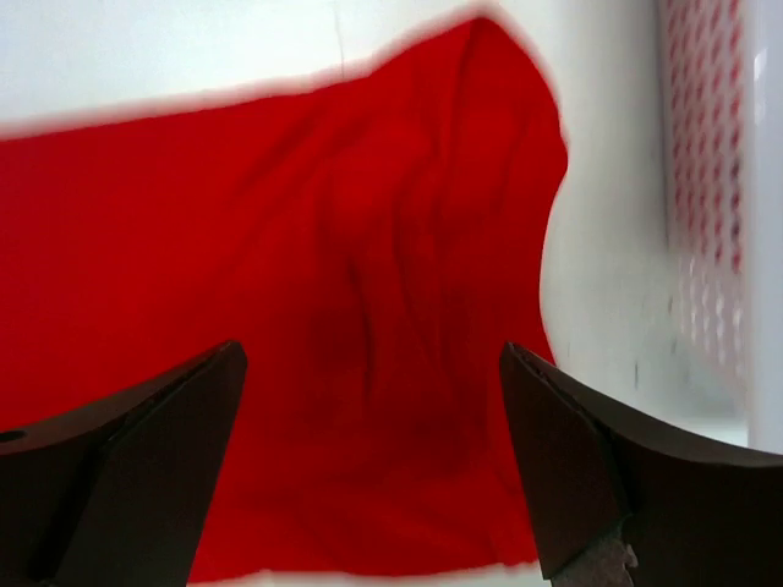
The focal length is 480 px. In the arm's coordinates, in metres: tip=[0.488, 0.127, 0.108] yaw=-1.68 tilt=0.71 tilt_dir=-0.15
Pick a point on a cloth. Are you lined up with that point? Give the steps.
Cloth: pixel (349, 226)
Going straight down, the gripper lands at: (372, 303)
Offset right in the picture ≈ -0.011 m
Offset up in the picture ≈ 0.037 m
Picture right, in the arm's axes = (cos(yaw), sin(yaw)) = (cos(-1.68), sin(-1.68)) = (-0.109, -0.994)
Picture up, in the arm's axes = (-sin(yaw), cos(yaw)) = (0.994, -0.109)
Move = offset right × picture right + offset up × picture up = -0.011 × (-0.109, -0.994) + 0.037 × (0.994, -0.109) = (0.038, 0.007) m
New position = tip + move = (0.488, 0.127) + (0.038, 0.007) = (0.526, 0.134) m
Distance to move = √(0.038² + 0.007²) = 0.039 m
Lined up (within 0.02 m)? 0.039 ≥ 0.02, so no
